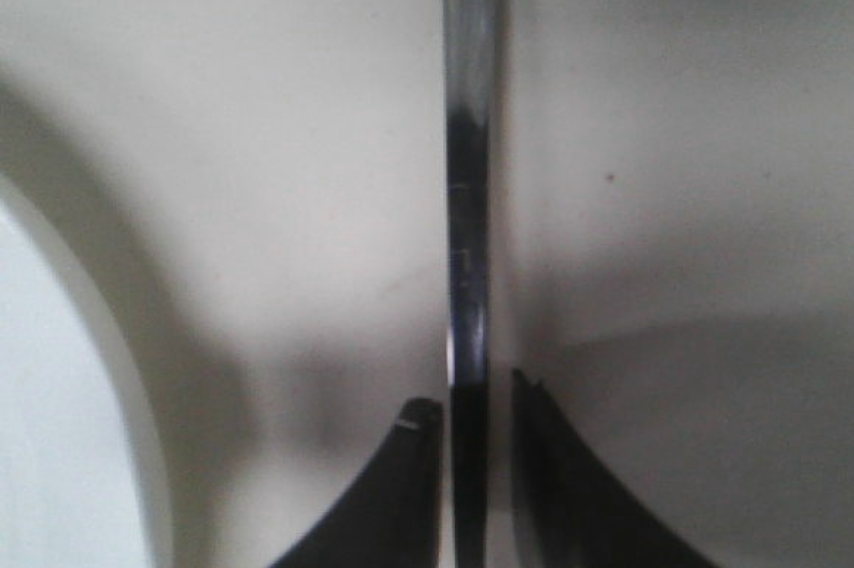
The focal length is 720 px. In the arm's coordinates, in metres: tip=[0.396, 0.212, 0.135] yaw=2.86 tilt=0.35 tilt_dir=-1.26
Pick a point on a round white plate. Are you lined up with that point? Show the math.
Round white plate: pixel (77, 427)
Where the gripper would land: (496, 431)
Error right in the picture ≈ -0.075 m
Error up in the picture ≈ 0.001 m
Picture right, in the arm's axes = (cos(yaw), sin(yaw)) = (cos(2.86), sin(2.86)) = (-0.961, 0.278)
Picture up, in the arm's axes = (-sin(yaw), cos(yaw)) = (-0.278, -0.961)
Move = error right * picture right + error up * picture up = -0.075 * (-0.961, 0.278) + 0.001 * (-0.278, -0.961) = (0.072, -0.022) m
Goal = tip + move = (0.396, 0.212) + (0.072, -0.022) = (0.468, 0.190) m
Distance to move = sqrt(0.072^2 + (-0.022)^2) = 0.075 m
Lined up (within 0.02 m)? 0.075 >= 0.02, so no
